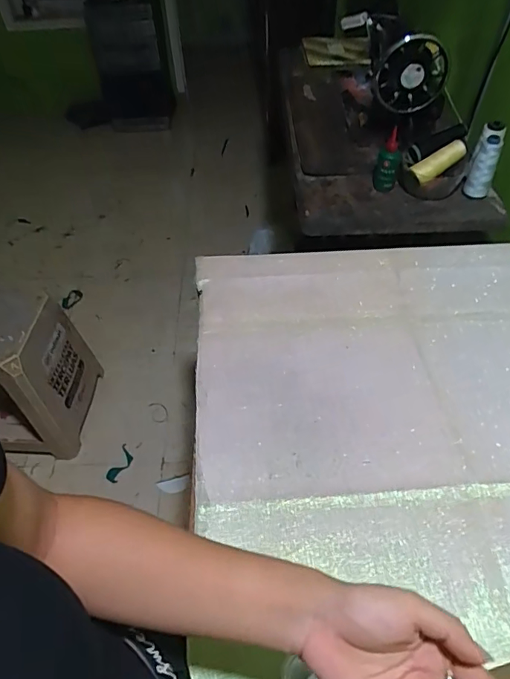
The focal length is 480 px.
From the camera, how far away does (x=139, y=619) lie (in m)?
0.321

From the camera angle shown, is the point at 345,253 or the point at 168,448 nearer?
the point at 345,253

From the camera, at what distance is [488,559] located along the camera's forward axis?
509 mm

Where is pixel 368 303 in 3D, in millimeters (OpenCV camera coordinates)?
(176, -56, 744)

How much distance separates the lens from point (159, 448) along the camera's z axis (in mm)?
1443

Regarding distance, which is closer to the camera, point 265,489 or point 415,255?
point 265,489

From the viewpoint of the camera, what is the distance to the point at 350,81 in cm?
121.1

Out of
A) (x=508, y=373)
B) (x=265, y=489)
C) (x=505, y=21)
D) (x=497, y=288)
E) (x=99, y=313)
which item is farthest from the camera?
(x=99, y=313)

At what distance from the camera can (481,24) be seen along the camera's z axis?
109.8 cm

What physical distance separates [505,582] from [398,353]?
0.310 meters

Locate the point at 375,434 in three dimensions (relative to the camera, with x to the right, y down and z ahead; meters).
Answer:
(0.153, 0.121, 0.609)

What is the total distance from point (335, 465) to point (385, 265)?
14.34 inches

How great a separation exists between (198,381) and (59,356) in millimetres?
817

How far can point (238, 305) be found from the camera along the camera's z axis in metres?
0.758

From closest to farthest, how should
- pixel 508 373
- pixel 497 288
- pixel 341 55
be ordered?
pixel 508 373 < pixel 497 288 < pixel 341 55

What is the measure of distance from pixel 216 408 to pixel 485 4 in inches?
43.39

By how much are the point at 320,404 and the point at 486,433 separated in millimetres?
212

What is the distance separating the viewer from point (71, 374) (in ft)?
4.546

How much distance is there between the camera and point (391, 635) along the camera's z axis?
283mm

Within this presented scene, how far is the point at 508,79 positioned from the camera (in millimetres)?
969

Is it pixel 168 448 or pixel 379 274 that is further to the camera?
pixel 168 448

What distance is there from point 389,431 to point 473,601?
20.2 centimetres

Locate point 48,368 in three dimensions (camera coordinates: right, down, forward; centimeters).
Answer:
(-55.1, 7.7, 128.2)
